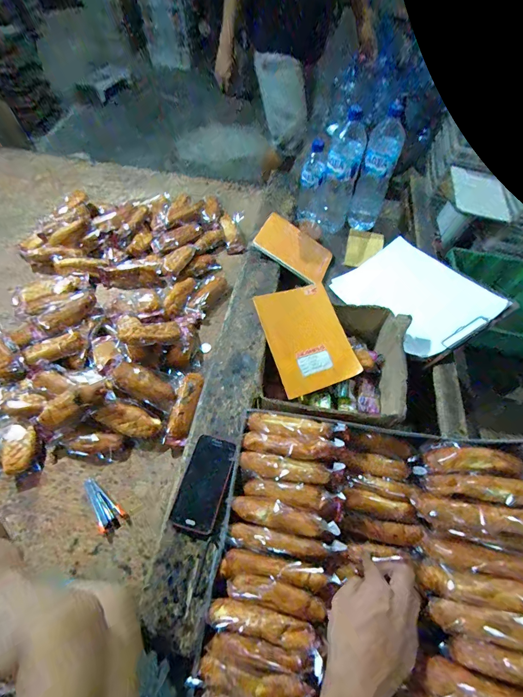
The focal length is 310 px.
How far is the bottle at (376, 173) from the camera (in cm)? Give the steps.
Edge pixels: (399, 100), (356, 231)
Physical size parallel to the image plane ≈ 38.1 cm
Size in pixels = √((399 - 356)² + (231 - 100)²) = 138 px
Depth = focal length · physical size / size in pixels = 310 · 38.1 / 138 = 85.6 cm
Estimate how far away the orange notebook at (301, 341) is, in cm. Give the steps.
Edge pixels: (289, 289), (326, 388)
Physical size parallel to the image plane ≈ 20.9 cm
Size in pixels = √((326 - 289)² + (388 - 289)²) = 106 px
Depth = focal length · physical size / size in pixels = 310 · 20.9 / 106 = 61.1 cm
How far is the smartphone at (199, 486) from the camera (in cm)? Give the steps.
Edge pixels: (221, 439), (187, 535)
Physical size parallel to the image plane ≈ 16.7 cm
Size in pixels = √((221 - 187)² + (535 - 439)²) = 102 px
Depth = focal length · physical size / size in pixels = 310 · 16.7 / 102 = 50.8 cm
